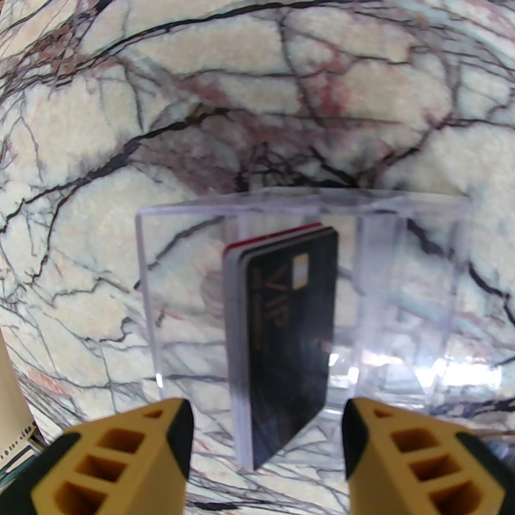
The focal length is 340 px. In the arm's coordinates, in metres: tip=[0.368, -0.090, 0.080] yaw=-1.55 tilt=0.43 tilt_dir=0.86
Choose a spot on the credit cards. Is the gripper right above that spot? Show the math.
Credit cards: pixel (287, 342)
Spot straight below the gripper: (257, 390)
Offset right in the picture ≈ 0.005 m
Offset up in the picture ≈ 0.009 m
Picture right, in the arm's axes = (cos(yaw), sin(yaw)) = (cos(-1.55), sin(-1.55)) = (0.021, -1.000)
Picture up, in the arm's axes = (-sin(yaw), cos(yaw)) = (1.000, 0.021)
Move = offset right * picture right + offset up * picture up = 0.005 * (0.021, -1.000) + 0.009 * (1.000, 0.021) = (0.009, -0.005) m
New position = tip + move = (0.368, -0.090) + (0.009, -0.005) = (0.377, -0.095) m
Length of the move = sqrt(0.009^2 + (-0.005)^2) = 0.010 m
Lined up (within 0.02 m)? 0.010 < 0.02, so yes
